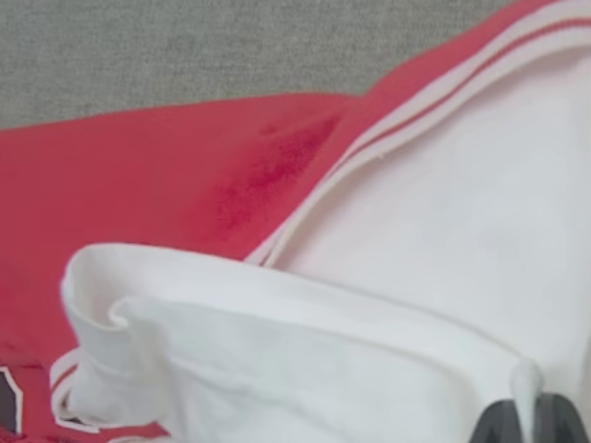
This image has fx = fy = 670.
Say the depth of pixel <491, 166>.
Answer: The depth is 124 mm.
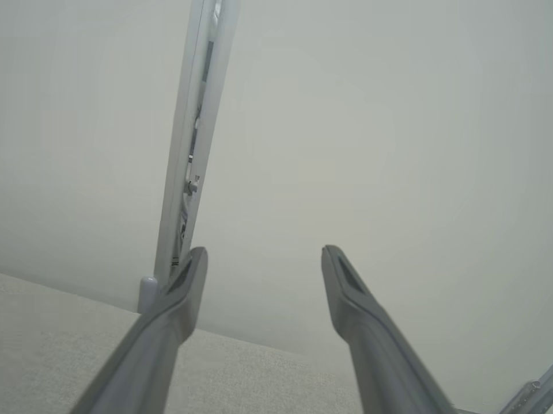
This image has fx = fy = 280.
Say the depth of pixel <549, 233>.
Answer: The depth is 567 mm.
